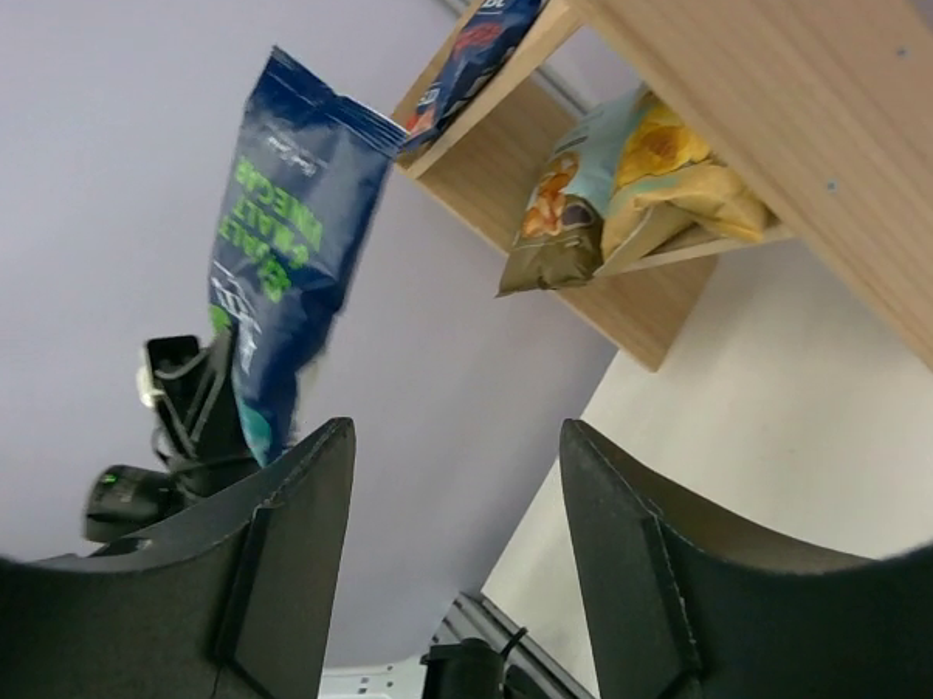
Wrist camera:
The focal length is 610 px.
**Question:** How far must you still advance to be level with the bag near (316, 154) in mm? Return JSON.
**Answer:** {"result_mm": 162}

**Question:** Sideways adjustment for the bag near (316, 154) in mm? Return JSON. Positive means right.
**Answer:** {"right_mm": -62}

